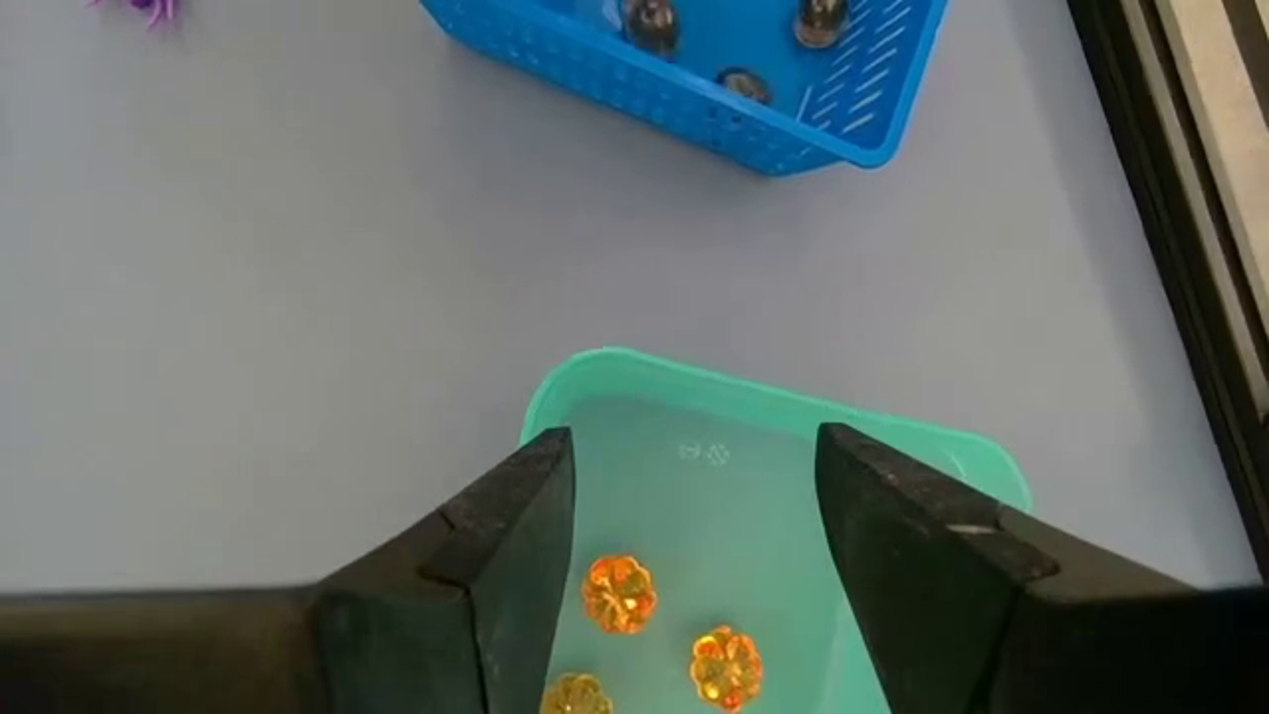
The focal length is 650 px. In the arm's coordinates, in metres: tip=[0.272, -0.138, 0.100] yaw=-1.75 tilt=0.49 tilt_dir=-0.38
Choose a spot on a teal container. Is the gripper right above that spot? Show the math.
Teal container: pixel (694, 437)
Spot straight below the gripper: (631, 453)
Error right in the picture ≈ 0.021 m
Error up in the picture ≈ 0.005 m
Picture right, in the arm's axes = (cos(yaw), sin(yaw)) = (cos(-1.75), sin(-1.75)) = (-0.178, -0.984)
Picture up, in the arm's axes = (-sin(yaw), cos(yaw)) = (0.984, -0.178)
Move = error right · picture right + error up · picture up = 0.021 · (-0.178, -0.984) + 0.005 · (0.984, -0.178) = (0.001, -0.022) m
Target = tip + move = (0.272, -0.138) + (0.001, -0.022) = (0.273, -0.160) m
Distance to move = √(0.001² + (-0.022)²) = 0.022 m
Lined up (within 0.02 m)? 0.022 ≥ 0.02, so no
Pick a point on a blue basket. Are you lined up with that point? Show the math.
Blue basket: pixel (843, 88)
Spot straight below the gripper: (631, 453)
Error right in the picture ≈ 0.065 m
Error up in the picture ≈ 0.116 m
Picture right, in the arm's axes = (cos(yaw), sin(yaw)) = (cos(-1.75), sin(-1.75)) = (-0.178, -0.984)
Picture up, in the arm's axes = (-sin(yaw), cos(yaw)) = (0.984, -0.178)
Move = error right · picture right + error up · picture up = 0.065 · (-0.178, -0.984) + 0.116 · (0.984, -0.178) = (0.103, -0.085) m
Target = tip + move = (0.272, -0.138) + (0.103, -0.085) = (0.375, -0.223) m
Distance to move = √(0.103² + (-0.085)²) = 0.134 m
Lined up (within 0.02 m)? 0.134 ≥ 0.02, so no
